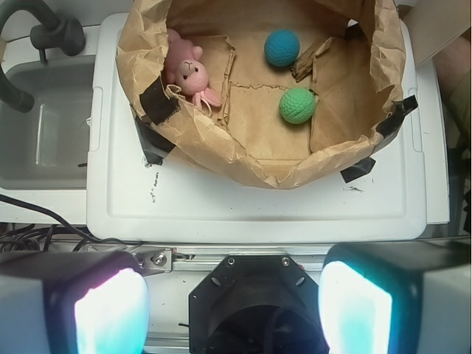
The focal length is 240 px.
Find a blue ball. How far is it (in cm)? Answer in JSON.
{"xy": [282, 48], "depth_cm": 26.7}
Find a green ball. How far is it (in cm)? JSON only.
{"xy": [299, 105], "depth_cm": 26.2}
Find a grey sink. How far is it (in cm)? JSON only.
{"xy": [44, 125], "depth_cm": 32.3}
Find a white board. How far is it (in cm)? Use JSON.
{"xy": [243, 207], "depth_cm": 28.7}
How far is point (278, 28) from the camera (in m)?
0.300
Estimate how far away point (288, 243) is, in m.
0.284
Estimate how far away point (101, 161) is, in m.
0.293
